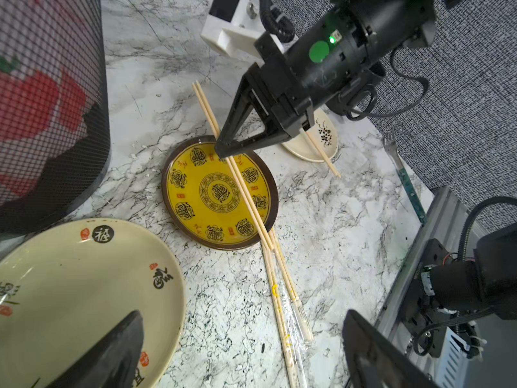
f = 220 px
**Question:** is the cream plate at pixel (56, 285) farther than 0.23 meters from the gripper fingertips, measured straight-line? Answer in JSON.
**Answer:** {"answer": false}

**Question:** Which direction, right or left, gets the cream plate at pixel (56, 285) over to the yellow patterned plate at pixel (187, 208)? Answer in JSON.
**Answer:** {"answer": "right"}

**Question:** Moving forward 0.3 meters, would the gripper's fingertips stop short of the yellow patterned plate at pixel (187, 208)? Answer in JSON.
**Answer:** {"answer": false}

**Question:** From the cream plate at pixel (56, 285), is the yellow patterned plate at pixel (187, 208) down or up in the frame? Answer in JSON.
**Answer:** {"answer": "up"}

